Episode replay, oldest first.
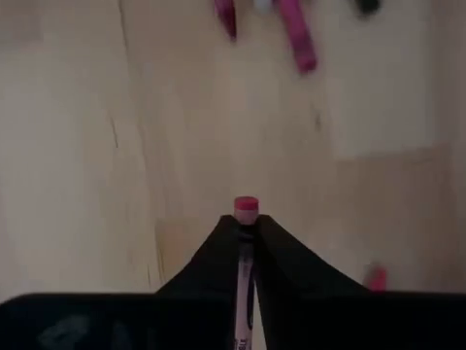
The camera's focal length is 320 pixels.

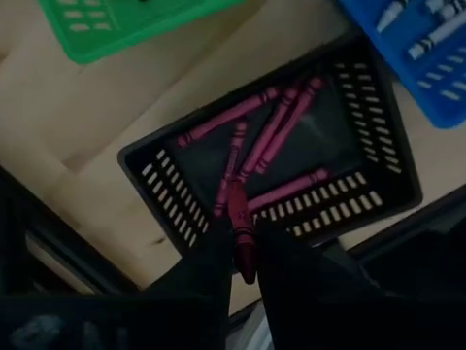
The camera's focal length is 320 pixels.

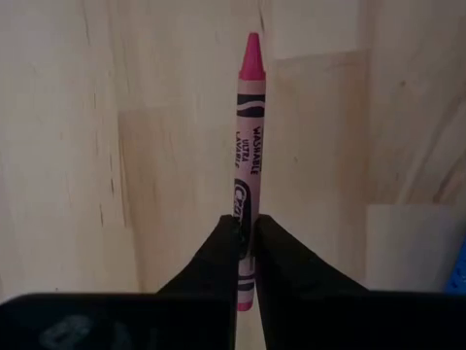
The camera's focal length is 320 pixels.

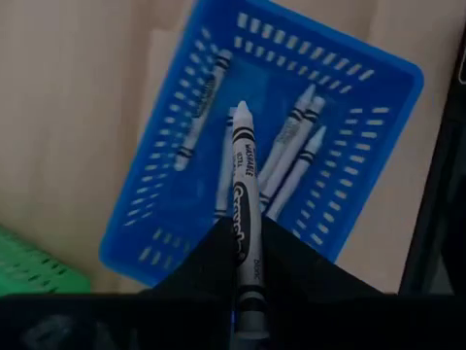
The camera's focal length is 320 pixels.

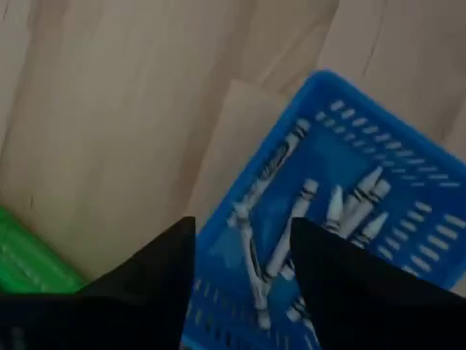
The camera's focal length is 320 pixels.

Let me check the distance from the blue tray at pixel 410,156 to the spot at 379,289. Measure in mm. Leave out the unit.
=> 121
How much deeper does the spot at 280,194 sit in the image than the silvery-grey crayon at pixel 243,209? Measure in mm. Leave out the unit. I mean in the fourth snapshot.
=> 110
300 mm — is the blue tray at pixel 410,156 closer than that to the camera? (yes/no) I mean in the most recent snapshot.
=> Yes
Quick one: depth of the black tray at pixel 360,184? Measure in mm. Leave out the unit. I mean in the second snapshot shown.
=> 227
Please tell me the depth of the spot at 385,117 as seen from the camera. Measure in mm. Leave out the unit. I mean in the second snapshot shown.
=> 182
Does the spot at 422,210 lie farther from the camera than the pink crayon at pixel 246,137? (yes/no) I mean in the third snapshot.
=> Yes
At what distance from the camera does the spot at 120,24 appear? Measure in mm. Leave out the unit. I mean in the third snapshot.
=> 173
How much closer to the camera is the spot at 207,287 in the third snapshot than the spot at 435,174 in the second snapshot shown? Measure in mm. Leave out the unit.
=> 189
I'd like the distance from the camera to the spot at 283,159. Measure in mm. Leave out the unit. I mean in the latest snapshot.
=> 201
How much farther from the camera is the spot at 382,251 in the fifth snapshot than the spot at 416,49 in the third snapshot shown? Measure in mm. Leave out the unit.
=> 45
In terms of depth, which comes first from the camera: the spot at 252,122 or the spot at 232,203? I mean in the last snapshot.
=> spot at 232,203
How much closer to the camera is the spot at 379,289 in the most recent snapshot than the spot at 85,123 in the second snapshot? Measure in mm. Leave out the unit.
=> 171
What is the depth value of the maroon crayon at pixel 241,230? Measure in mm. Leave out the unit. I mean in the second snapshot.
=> 101
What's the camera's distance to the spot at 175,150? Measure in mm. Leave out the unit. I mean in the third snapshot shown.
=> 181
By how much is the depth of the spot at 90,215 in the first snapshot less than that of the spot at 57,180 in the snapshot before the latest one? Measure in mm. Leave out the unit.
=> 52
